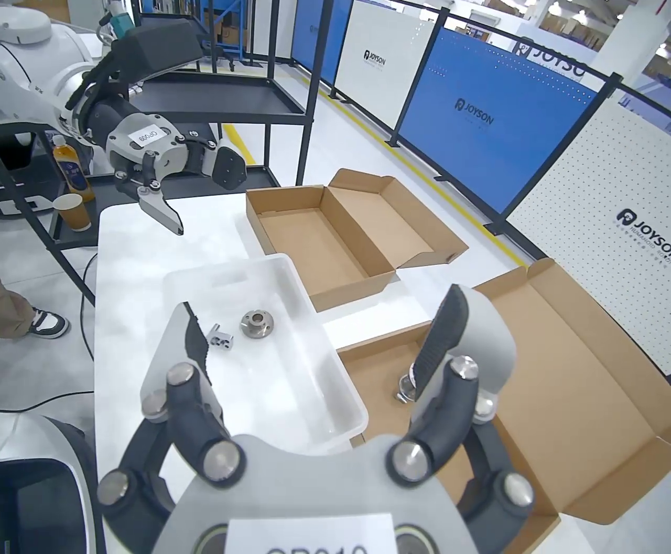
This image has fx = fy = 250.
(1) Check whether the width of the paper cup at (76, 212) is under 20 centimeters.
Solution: yes
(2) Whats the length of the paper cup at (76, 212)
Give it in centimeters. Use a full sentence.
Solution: The longest side of the paper cup at (76, 212) is approximately 11.4 centimeters.
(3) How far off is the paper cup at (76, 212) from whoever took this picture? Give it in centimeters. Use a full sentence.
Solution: From the viewpoint of this photo, the paper cup at (76, 212) is 69.5 centimeters away.
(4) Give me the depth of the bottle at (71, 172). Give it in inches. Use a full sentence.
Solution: The camera sees the bottle at (71, 172) at a depth of 29.1 inches.
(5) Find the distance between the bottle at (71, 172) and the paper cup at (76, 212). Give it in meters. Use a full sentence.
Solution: Between the bottle at (71, 172) and the paper cup at (76, 212), the distance is 0.167 meters.
